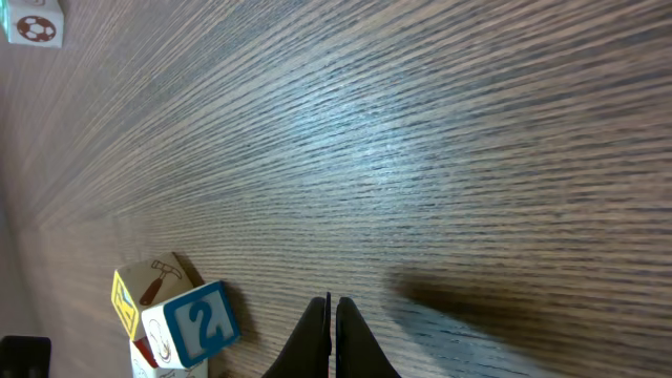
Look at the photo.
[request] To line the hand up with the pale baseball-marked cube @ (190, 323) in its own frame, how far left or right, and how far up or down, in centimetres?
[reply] The in-plane displacement from the gripper axis to the pale baseball-marked cube @ (190, 323) amounts to 6.3 cm to the left and 4.5 cm down.
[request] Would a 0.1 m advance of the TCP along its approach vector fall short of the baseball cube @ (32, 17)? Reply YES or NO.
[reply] YES
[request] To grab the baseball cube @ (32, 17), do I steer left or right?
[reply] The answer is left.
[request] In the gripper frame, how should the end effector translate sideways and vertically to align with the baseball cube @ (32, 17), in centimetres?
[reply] The alignment correction needed for the baseball cube @ (32, 17) in the gripper's own frame is 21.0 cm to the left and 8.1 cm up.
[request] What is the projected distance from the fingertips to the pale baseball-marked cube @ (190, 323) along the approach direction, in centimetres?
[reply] That'd be 3.9 cm.
